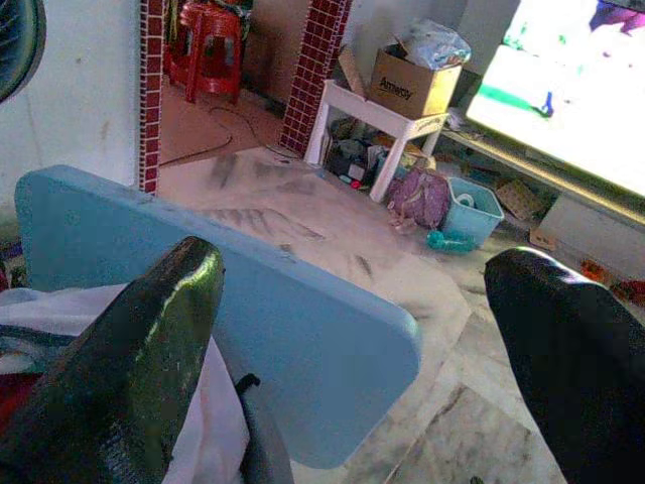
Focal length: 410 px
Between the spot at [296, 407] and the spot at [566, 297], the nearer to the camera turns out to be the spot at [566, 297].
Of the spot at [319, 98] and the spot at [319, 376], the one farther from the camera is the spot at [319, 98].
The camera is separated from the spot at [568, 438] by 3 inches.
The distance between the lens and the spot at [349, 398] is 13 inches.
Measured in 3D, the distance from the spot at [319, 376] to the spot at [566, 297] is 11 inches.
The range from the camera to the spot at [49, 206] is 14 inches.
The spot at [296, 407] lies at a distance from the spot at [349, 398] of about 2 inches.
